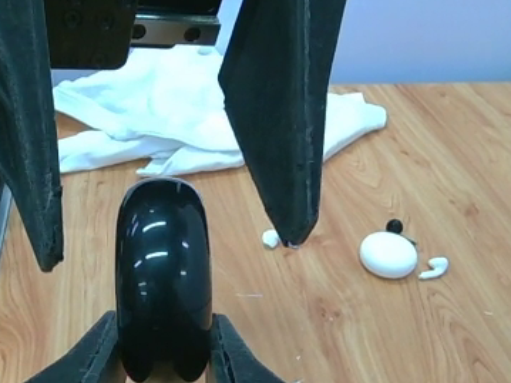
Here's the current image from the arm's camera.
With the camera as the reference point, is the glossy black charging case near (x=162, y=279) farther or closer than the white round case near (x=390, y=254)? -> closer
If the white earbud were picked up and set down at the glossy black charging case near (x=162, y=279), which way would it have moved across the image: left or right? -> left
Judging by depth from the camera, is the white earbud closer or farther than the glossy black charging case near (x=162, y=279)? -> farther
With the wrist camera held in place, toward which side should the white round case near (x=390, y=254) be moved to centre it horizontally in the image? -> left
For grasp planning: is the width of the glossy black charging case near (x=162, y=279) less than 0.05 m? -> Yes
